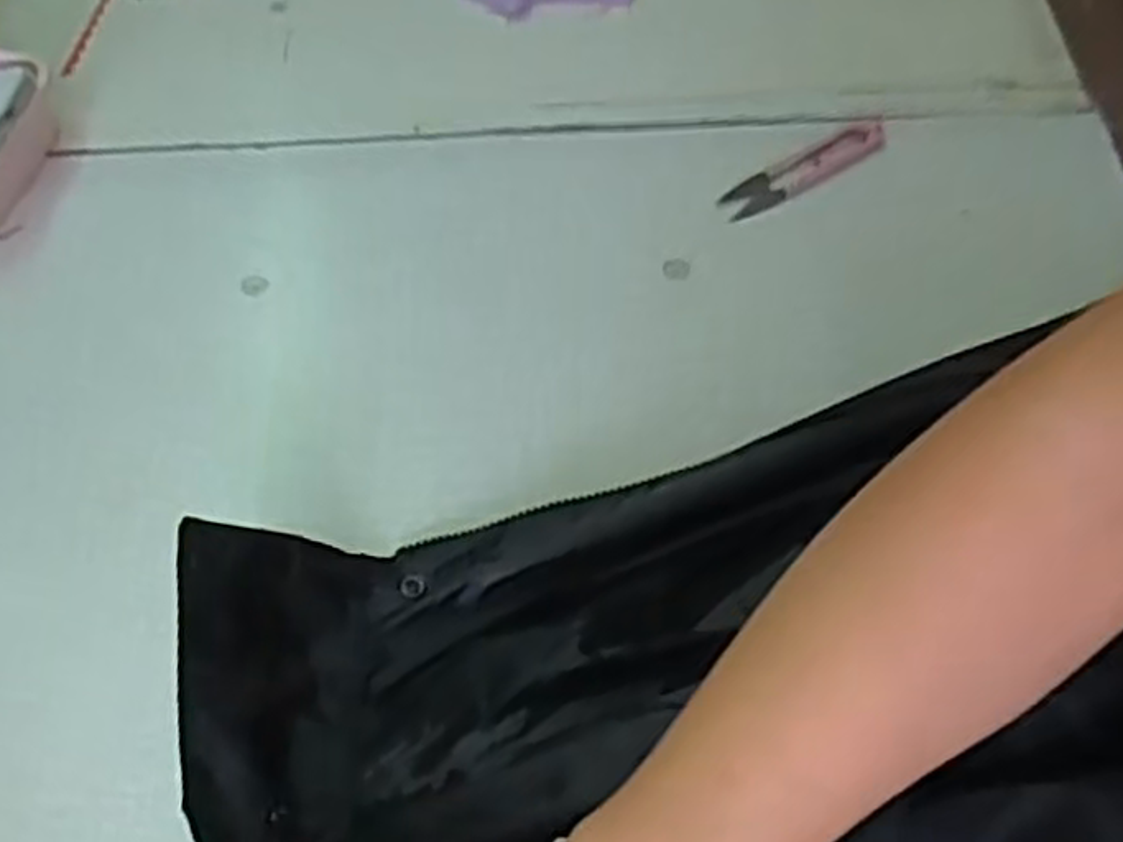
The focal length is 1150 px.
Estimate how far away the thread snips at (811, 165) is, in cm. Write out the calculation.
Edges: (721, 208), (882, 123)
True size ~ 9.7 cm
Size in pixels = sqrt((882 - 721)**2 + (208 - 123)**2) = 182 px
Distance = focal length * true size / size in pixels = 1150 * 9.7 / 182 = 61.3 cm
